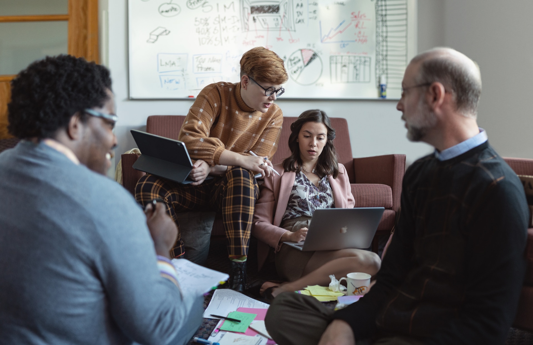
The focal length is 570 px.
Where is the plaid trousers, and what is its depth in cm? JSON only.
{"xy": [208, 197], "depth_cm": 256.4}
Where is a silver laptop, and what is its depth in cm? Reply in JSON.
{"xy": [340, 229], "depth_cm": 228.3}
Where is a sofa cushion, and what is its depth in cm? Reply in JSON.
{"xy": [372, 195], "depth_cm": 291.5}
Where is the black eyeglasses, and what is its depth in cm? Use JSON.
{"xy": [270, 89], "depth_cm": 253.8}
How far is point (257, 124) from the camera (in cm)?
270.3
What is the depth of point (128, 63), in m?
3.444
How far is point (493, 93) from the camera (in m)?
3.406
